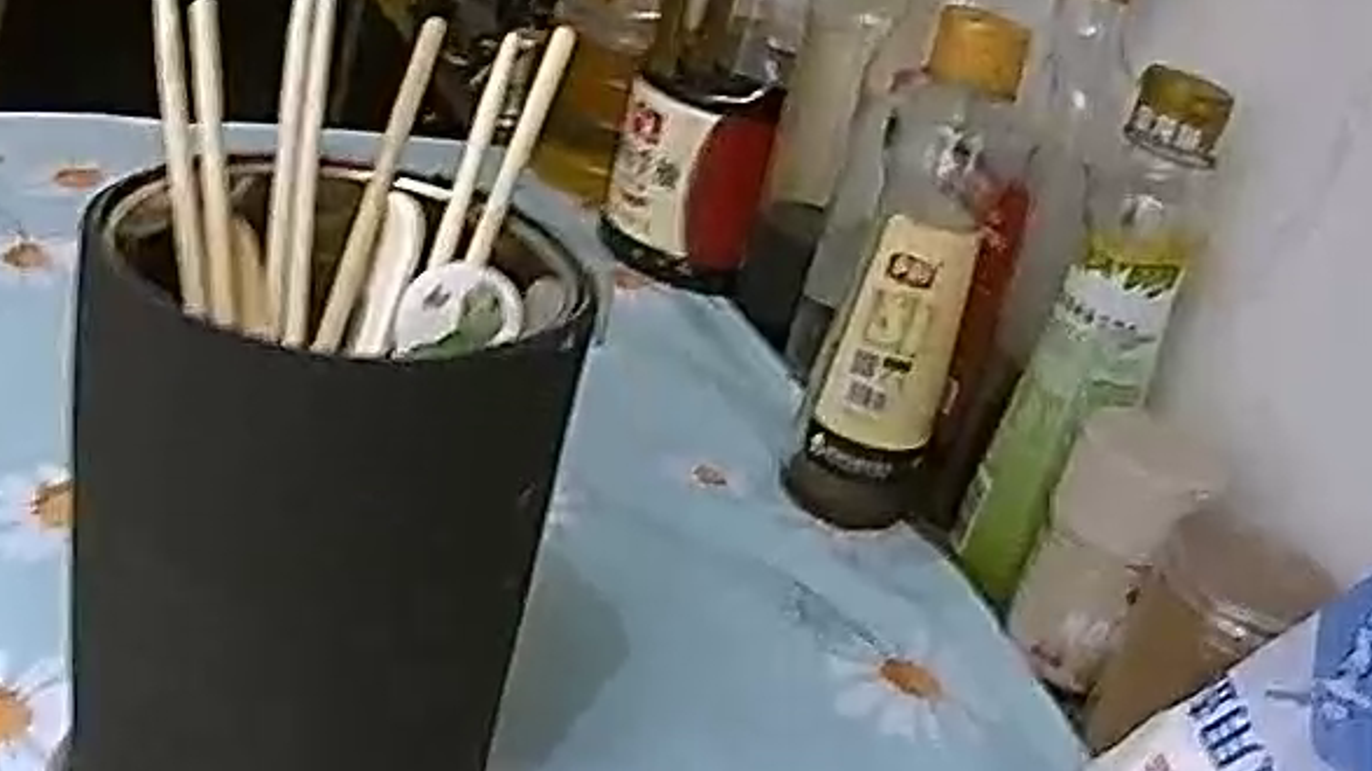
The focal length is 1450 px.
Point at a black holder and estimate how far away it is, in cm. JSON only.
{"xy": [300, 538], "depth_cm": 26.8}
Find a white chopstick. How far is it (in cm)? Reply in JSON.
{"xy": [169, 64], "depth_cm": 30.7}
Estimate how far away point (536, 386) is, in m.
0.274
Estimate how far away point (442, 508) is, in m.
0.274
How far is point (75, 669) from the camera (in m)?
0.325
